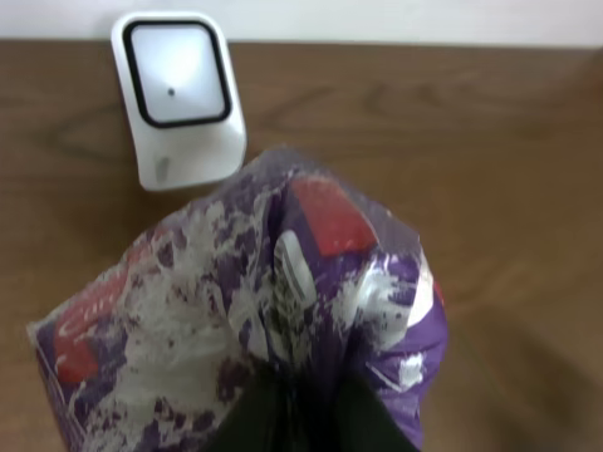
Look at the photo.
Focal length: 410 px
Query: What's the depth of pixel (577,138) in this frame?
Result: 60.5 cm
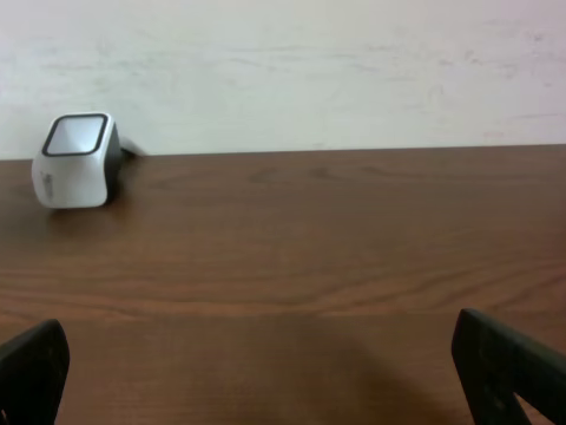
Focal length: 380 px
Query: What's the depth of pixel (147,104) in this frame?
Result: 55.7 cm
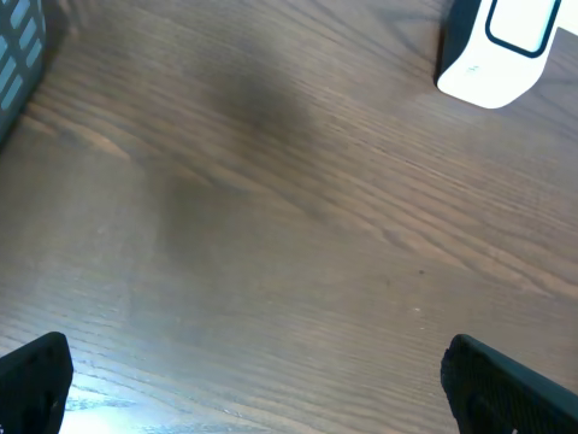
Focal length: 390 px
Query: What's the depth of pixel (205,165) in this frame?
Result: 34.4 cm
